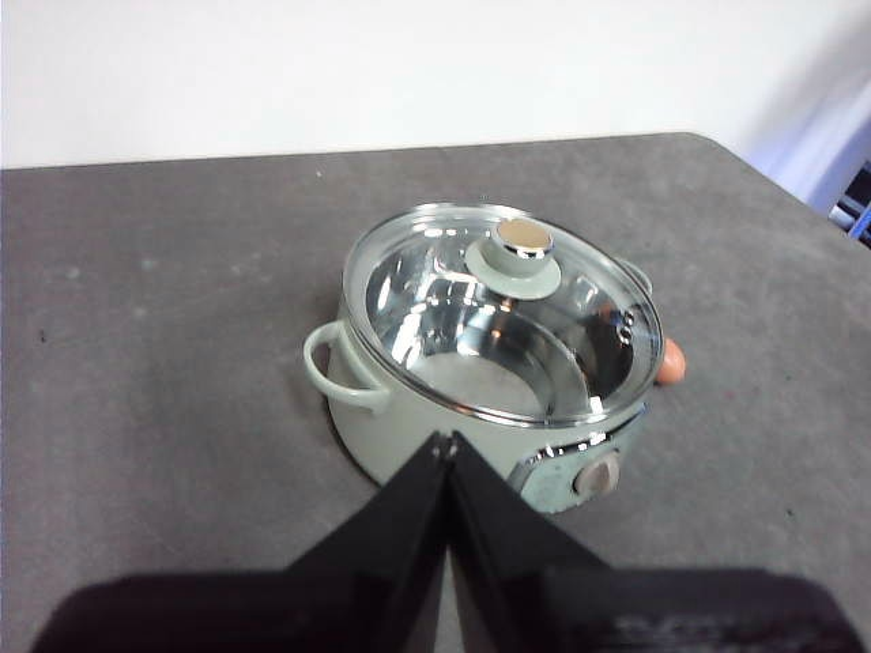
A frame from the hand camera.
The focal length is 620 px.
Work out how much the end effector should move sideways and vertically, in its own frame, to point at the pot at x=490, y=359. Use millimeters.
41 mm right, 156 mm down
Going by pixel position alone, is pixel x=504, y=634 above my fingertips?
no
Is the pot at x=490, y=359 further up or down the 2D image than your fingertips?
up
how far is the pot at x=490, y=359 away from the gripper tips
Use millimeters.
approx. 439 mm
